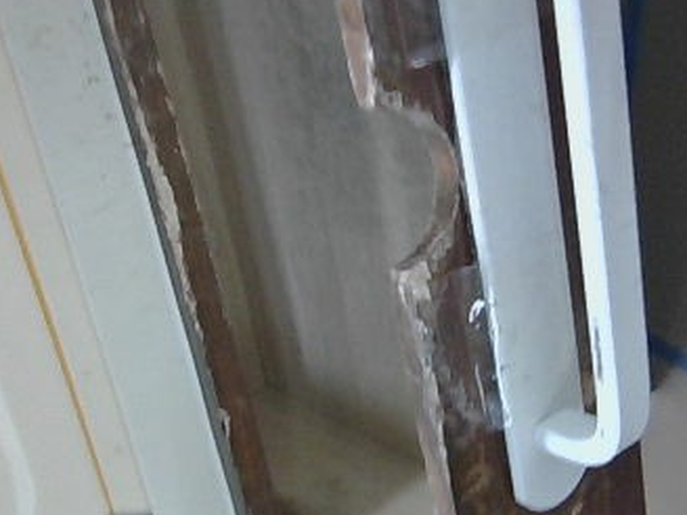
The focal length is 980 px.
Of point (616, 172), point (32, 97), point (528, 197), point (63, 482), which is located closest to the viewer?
point (616, 172)

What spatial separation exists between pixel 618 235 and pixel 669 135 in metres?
0.19

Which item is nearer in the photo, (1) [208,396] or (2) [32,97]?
(2) [32,97]

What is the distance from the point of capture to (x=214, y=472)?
1.090 ft

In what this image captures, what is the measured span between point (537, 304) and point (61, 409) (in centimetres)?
14.9

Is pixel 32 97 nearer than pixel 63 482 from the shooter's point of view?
Yes

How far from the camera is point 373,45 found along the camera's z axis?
215 mm

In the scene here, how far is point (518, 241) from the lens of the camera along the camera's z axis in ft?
0.78

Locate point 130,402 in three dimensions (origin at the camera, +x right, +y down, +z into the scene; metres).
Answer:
(-0.067, 0.046, 0.312)

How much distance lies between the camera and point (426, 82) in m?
0.22

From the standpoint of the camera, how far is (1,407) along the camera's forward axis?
0.29 m

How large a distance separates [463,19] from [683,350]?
259mm

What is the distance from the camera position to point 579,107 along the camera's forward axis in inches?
8.07

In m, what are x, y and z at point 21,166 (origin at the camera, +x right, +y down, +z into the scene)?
(-0.091, -0.026, 0.283)

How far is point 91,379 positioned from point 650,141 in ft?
0.79

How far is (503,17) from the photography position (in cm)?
22.2

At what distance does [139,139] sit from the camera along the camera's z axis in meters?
0.29

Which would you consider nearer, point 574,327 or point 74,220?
point 574,327

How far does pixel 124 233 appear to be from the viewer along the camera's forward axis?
0.30 meters

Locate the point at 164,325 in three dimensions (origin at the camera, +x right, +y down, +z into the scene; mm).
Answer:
(-57, 22, 313)

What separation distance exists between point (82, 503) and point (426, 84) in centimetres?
17.6

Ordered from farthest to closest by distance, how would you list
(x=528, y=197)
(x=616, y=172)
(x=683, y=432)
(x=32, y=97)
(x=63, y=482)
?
(x=683, y=432), (x=63, y=482), (x=32, y=97), (x=528, y=197), (x=616, y=172)

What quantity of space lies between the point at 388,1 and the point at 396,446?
0.675ft
